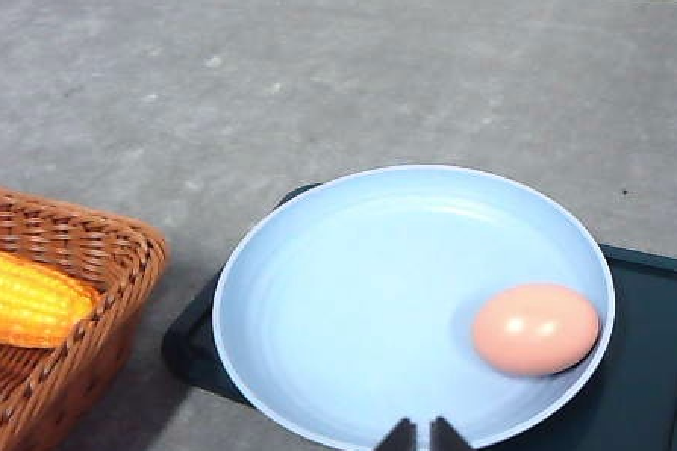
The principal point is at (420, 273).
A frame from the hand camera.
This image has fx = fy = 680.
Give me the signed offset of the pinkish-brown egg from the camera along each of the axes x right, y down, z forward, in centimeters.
(5.1, 2.4, 30.2)

